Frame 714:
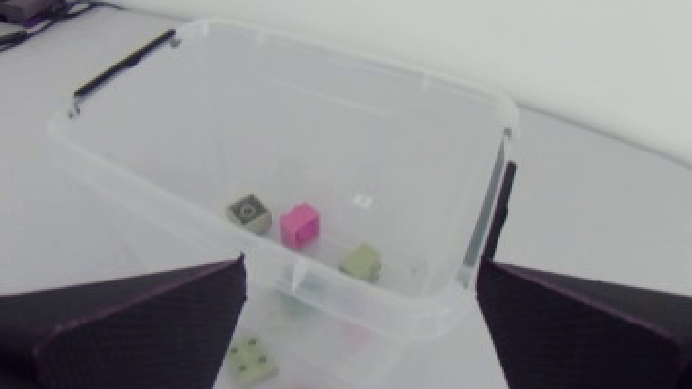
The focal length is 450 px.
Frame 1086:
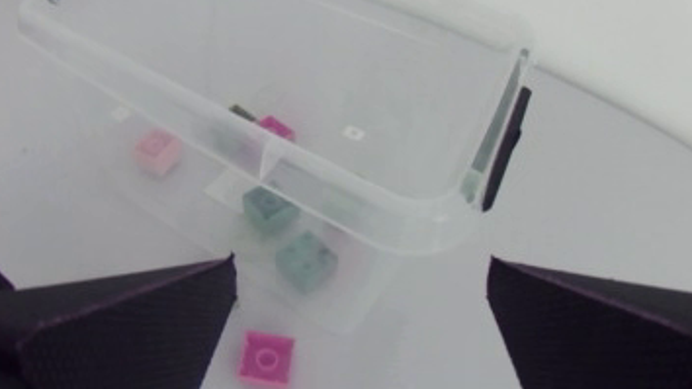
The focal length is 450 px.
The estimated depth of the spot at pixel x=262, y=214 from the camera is 0.327 m.
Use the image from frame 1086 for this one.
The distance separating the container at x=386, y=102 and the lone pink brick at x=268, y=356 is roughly 0.198 m.
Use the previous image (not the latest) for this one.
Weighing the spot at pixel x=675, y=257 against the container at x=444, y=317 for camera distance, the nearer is the container at x=444, y=317.
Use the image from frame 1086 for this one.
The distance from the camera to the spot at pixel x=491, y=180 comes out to 0.177 m.
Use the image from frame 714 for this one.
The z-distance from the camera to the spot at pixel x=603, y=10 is 0.459 m.
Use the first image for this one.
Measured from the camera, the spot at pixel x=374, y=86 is 0.326 m away.
